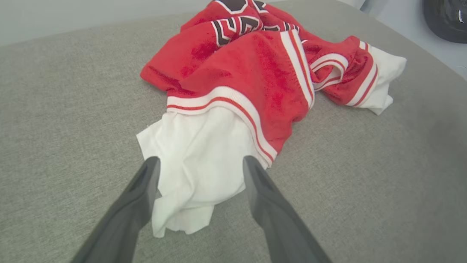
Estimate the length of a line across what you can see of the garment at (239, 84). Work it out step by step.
True size ≈ 16.4 cm
Edge pixels: (195, 16), (281, 149)
Size in pixels = √((281 - 195)² + (149 - 16)²) = 158 px
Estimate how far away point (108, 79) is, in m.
0.236
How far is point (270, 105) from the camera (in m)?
0.190
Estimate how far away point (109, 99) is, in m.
0.217
